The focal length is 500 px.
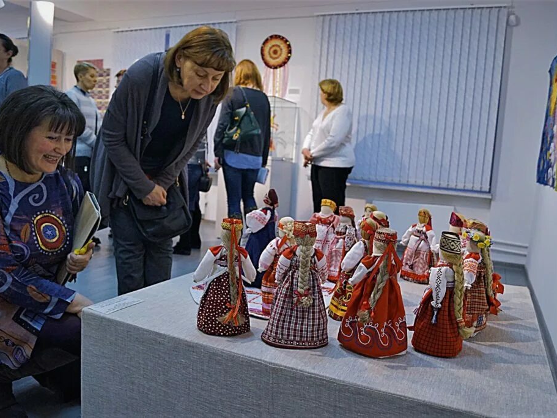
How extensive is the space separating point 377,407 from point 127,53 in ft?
23.7

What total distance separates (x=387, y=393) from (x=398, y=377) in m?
0.08

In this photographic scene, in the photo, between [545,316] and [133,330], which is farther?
[545,316]

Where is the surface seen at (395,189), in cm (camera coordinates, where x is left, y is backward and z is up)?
(-133, -565, 22)

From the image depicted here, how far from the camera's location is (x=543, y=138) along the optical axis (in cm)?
424

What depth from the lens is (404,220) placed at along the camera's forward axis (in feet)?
18.3

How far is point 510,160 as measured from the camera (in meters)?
5.17

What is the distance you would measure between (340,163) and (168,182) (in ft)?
9.47

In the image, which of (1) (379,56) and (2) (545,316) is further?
(1) (379,56)

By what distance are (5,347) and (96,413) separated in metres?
0.40

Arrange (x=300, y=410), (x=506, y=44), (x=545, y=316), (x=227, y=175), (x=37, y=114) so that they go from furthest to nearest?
(x=506, y=44)
(x=227, y=175)
(x=545, y=316)
(x=37, y=114)
(x=300, y=410)

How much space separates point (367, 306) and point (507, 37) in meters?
4.83

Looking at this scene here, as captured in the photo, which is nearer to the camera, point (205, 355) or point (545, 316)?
point (205, 355)

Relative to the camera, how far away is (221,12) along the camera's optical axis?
260 inches

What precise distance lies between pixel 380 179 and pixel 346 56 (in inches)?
58.7

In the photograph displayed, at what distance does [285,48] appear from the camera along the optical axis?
20.4ft

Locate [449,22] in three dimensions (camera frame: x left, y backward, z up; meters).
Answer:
(-1.81, -5.28, 1.96)

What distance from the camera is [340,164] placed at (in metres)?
4.73

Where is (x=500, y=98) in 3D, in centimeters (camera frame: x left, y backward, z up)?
(-230, -520, 114)

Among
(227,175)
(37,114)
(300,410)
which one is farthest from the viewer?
(227,175)

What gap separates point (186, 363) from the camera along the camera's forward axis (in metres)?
1.26

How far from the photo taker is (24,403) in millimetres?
1810

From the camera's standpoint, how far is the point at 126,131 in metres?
1.89
